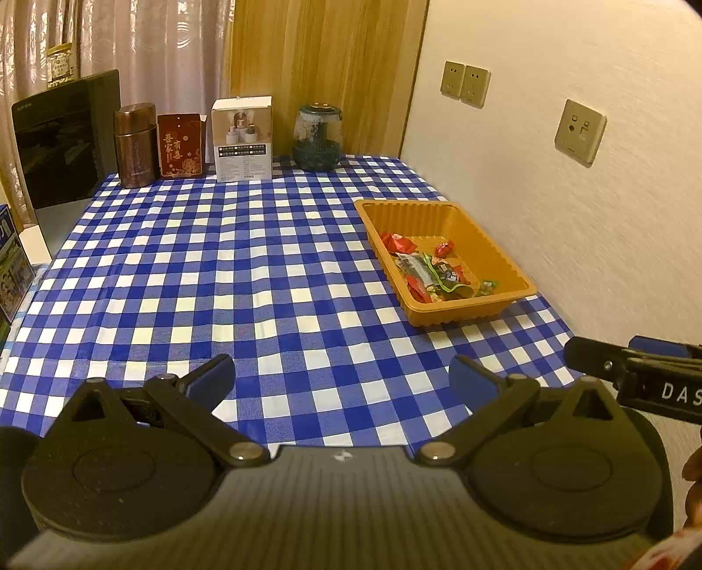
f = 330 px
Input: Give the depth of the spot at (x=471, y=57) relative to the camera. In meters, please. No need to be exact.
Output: 0.58m
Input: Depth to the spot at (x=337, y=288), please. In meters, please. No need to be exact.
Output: 0.48m
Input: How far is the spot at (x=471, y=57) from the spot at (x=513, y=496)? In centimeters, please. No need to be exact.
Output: 80cm
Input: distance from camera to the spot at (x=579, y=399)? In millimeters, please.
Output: 69mm
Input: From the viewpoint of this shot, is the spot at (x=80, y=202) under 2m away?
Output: yes
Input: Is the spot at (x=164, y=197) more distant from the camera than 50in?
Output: no
